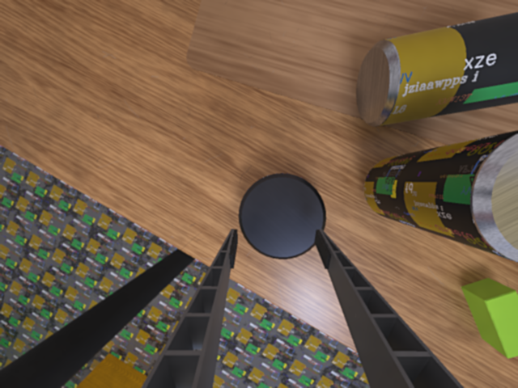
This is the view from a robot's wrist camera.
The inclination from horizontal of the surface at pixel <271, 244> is 0°.
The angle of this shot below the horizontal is 84°.
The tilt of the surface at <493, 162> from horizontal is 45°.
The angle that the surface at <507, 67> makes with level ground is 26°.
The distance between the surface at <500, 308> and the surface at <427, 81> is 22 centimetres.
